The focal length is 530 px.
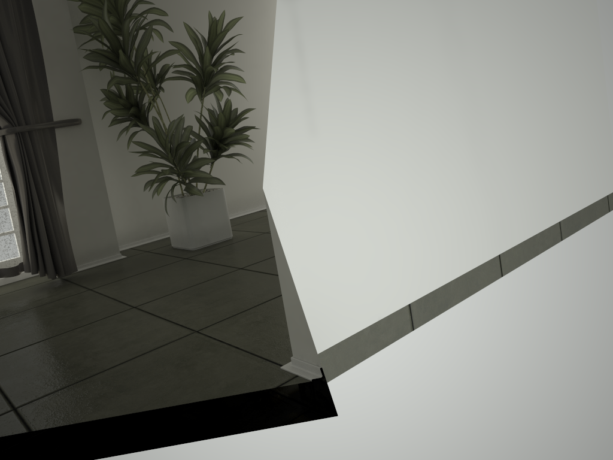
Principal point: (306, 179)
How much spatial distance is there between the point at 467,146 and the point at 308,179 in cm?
85

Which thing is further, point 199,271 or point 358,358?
point 199,271

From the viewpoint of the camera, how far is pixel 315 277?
160cm

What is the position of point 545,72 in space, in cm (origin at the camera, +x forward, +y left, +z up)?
(259, -117, 53)

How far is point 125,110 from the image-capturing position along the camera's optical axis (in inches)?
138

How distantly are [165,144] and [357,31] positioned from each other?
71.0 inches

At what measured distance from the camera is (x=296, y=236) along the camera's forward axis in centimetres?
156

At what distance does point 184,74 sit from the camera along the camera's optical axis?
12.7ft

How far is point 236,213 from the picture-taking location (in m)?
4.58

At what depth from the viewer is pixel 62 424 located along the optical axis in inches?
56.2

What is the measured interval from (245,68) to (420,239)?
3.17m

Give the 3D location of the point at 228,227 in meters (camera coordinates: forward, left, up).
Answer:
(3.63, 0.54, -0.32)

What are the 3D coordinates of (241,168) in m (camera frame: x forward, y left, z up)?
(4.64, 0.57, 0.11)

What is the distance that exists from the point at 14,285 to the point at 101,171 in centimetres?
89

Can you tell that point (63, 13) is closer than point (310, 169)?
No

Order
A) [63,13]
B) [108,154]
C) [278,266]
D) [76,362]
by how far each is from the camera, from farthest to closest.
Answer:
[108,154]
[63,13]
[76,362]
[278,266]

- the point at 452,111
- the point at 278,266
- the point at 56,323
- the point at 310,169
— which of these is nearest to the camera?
the point at 278,266

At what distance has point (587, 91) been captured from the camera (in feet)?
9.50

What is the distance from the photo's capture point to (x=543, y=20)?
2588 millimetres

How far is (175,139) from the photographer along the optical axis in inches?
134

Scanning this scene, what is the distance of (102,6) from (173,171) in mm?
1232

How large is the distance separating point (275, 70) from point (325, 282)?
655 mm

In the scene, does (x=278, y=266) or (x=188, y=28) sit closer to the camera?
(x=278, y=266)
